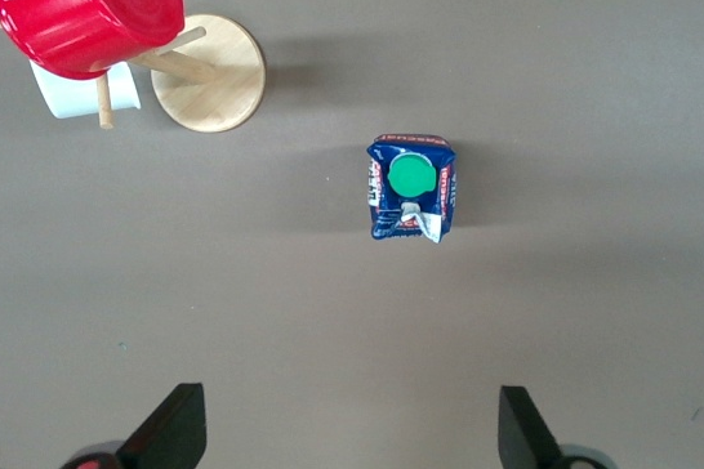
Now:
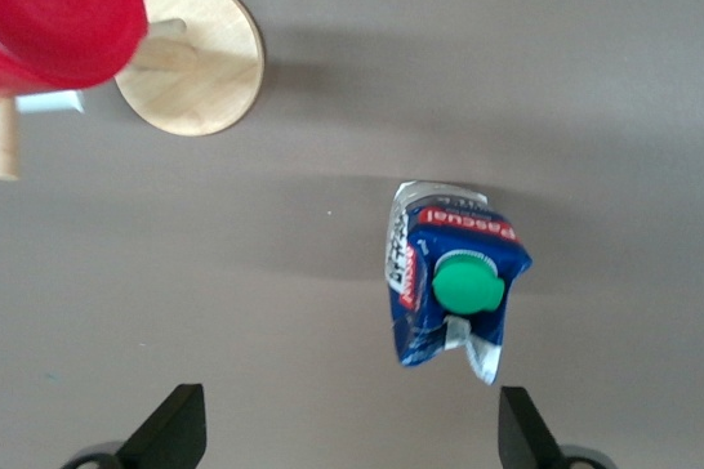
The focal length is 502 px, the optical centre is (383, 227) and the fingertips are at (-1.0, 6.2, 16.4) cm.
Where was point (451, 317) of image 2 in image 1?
[405, 202]
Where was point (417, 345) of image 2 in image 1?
[382, 222]
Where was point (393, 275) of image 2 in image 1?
[370, 195]
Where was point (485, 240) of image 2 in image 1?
[422, 145]
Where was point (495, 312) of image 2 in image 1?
[433, 191]
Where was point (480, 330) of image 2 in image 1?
[425, 207]
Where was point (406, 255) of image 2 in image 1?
[375, 175]
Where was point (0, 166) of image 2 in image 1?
[102, 119]
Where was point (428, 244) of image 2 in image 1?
[382, 151]
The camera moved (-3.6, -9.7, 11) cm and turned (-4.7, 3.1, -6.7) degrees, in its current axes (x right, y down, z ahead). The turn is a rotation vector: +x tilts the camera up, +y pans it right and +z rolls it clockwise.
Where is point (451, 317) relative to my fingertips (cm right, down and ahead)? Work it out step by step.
Match in image 1: (405, 202)
Lens distortion: small
With the camera's turn undone = (405, 202) rotated by (4.7, -3.1, 6.7) degrees = (383, 162)
Shift in y = 162 - 317 = -155 px
Pixels from centre = 162 - 227 = -65 px
Depth = (focal length * move down - pixels from centre * move ahead) / shift = (502 * (-9.7) - (-65) * 11) / (-155) = (-4869.4 - (-715)) / (-155) = -4154.4 / (-155) = 26.8 cm
Right of the camera = (x - centre x) * depth / focal length = (451 - 383) * 26.8 / 502 = 3.6 cm
Down from the camera = (y - centre y) * depth / focal length = (317 - 227) * 26.8 / 502 = 4.8 cm
From the fingertips = (right, down, depth) - fingertips = (3.6, 4.8, 26.8) - (-1.0, 6.2, 16.4) = (4.6, -1.4, 10.4) cm
Between the fingers? no
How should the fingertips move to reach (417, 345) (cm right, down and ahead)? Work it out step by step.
Match in image 1: (382, 222)
Lens distortion: small
With the camera's turn undone = (382, 222) rotated by (4.7, -3.1, 6.7) degrees = (358, 179)
Shift in y = 179 - 345 = -166 px
Pixels from centre = 179 - 227 = -48 px
Depth = (focal length * move down - pixels from centre * move ahead) / shift = (502 * (-9.7) - (-48) * 11) / (-166) = (-4869.4 - (-528)) / (-166) = -4341.4 / (-166) = 26.2 cm
Right of the camera = (x - centre x) * depth / focal length = (417 - 383) * 26.2 / 502 = 1.8 cm
Down from the camera = (y - centre y) * depth / focal length = (345 - 227) * 26.2 / 502 = 6.2 cm
From the fingertips = (right, down, depth) - fingertips = (1.8, 6.2, 26.2) - (-1.0, 6.2, 16.4) = (2.8, 0.0, 9.8) cm
Between the fingers? no
